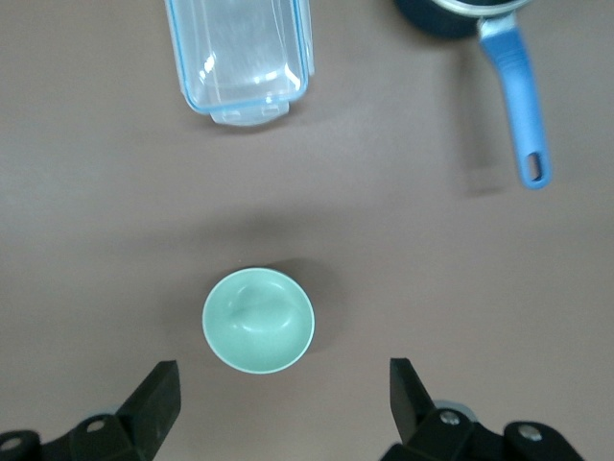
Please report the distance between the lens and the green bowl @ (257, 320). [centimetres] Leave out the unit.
48.7
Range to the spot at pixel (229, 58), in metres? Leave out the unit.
0.386
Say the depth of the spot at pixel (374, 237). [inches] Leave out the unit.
18.5
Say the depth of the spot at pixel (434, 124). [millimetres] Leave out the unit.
445
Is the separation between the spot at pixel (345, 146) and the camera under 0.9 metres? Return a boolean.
true
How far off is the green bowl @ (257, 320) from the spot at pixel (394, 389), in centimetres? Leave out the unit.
36.3
